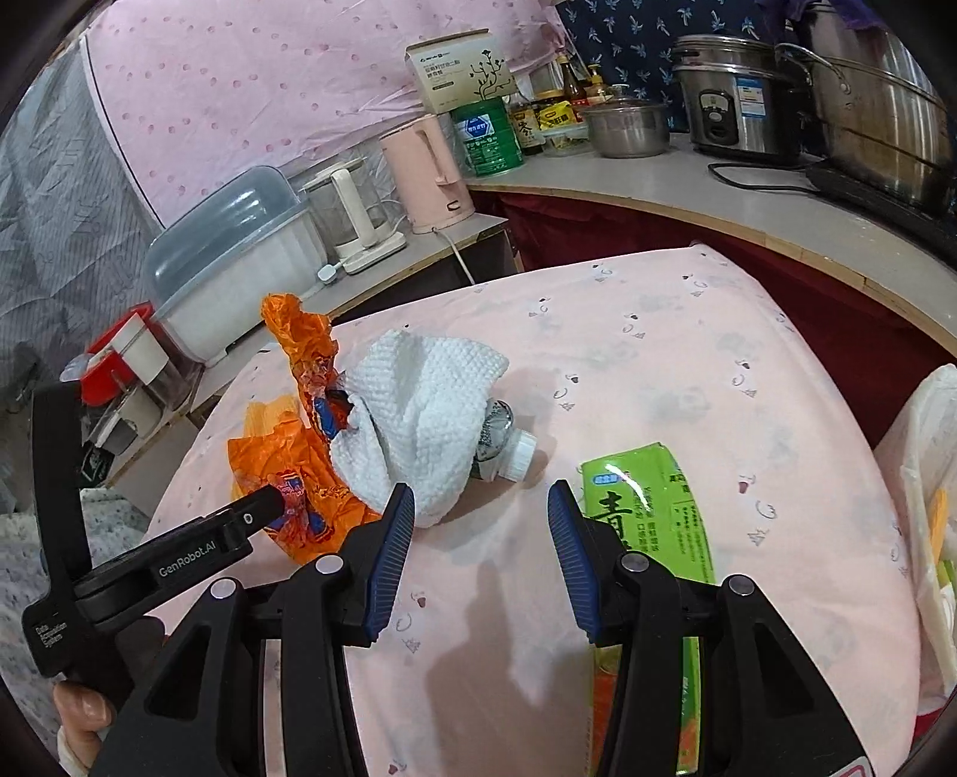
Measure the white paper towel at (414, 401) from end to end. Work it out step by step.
Actual span ~ 9.0 cm
Edge pixels: (376, 509), (438, 337)
Apparent span = sqrt((438 - 376)**2 + (509 - 337)**2) = 183 px
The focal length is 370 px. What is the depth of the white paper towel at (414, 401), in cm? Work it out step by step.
Distance from the camera = focal length * actual span / apparent span = 370 * 9.0 / 183 = 18.2 cm
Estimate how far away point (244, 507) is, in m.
0.15
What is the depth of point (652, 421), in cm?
20.1
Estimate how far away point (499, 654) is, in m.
0.14
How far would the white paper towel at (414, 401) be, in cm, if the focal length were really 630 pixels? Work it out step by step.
Distance from the camera = focal length * actual span / apparent span = 630 * 9.0 / 183 = 31.0 cm
